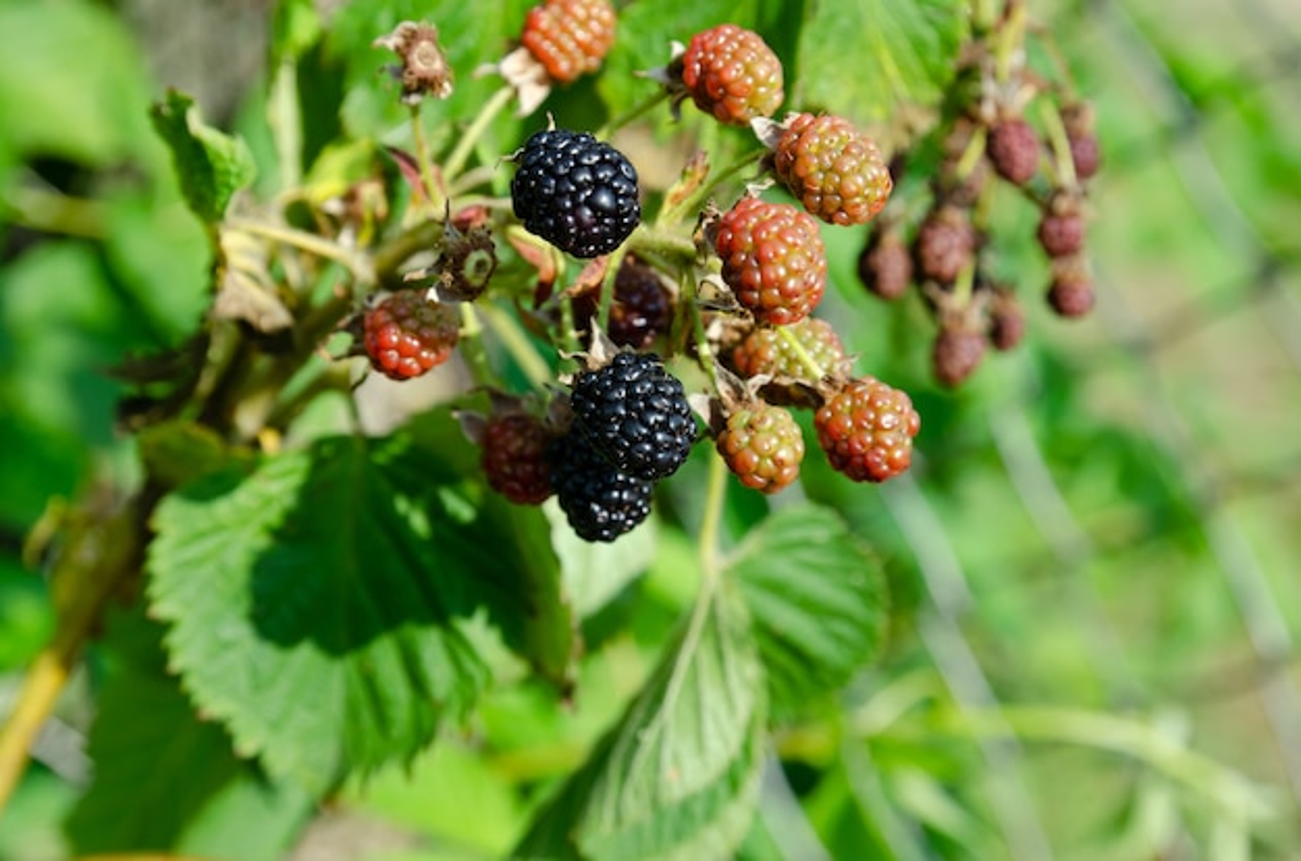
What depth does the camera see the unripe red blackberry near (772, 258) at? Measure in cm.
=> Looks like 27 cm.
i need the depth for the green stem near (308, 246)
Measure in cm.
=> Roughly 32 cm from the viewpoint.
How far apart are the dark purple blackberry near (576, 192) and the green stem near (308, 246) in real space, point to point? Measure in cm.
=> The distance is about 6 cm.
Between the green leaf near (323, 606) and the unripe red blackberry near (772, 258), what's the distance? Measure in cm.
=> 12 cm
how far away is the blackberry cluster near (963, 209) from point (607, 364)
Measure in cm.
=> Just about 9 cm.
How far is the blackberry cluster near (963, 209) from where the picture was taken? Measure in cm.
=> Estimated at 36 cm.
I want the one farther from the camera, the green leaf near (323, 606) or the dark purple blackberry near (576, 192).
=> It would be the green leaf.
